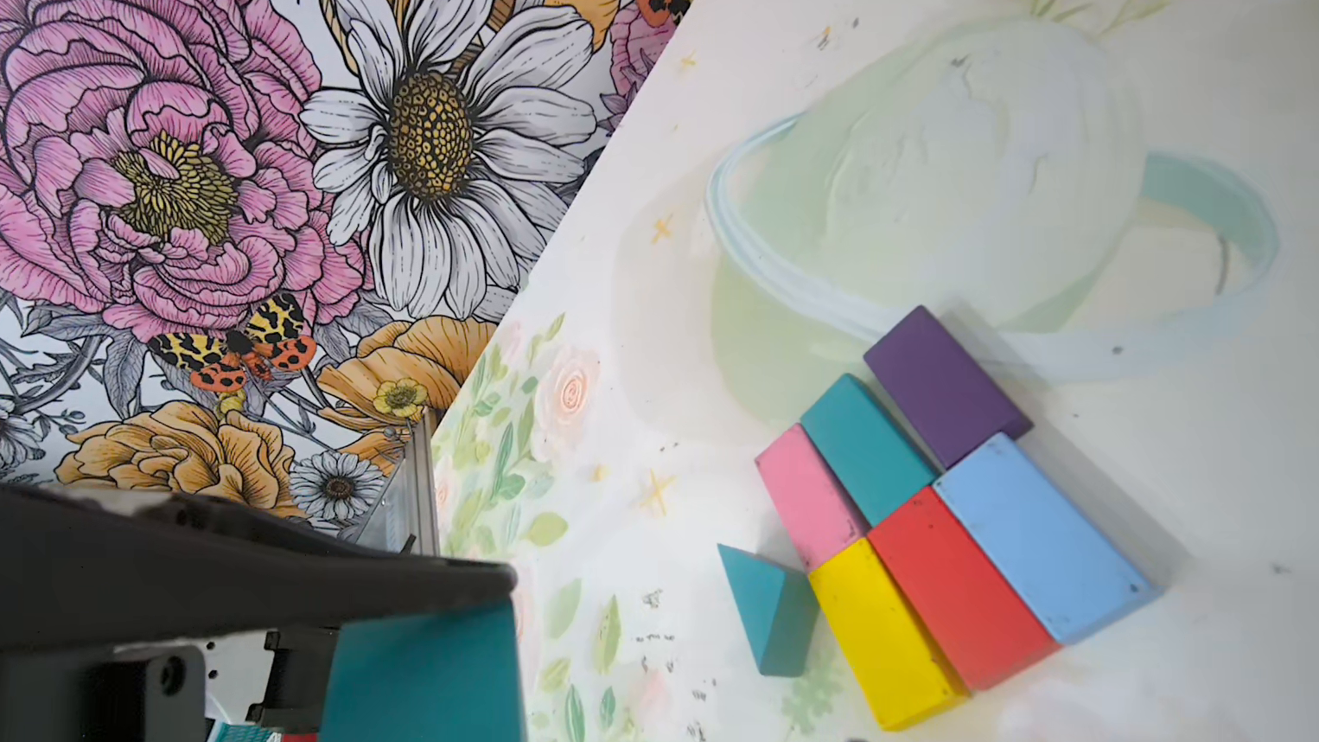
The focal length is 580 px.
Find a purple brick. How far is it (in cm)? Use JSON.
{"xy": [958, 410], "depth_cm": 21.6}
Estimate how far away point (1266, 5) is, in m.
0.187
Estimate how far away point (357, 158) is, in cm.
52.5
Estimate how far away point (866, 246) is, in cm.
28.2
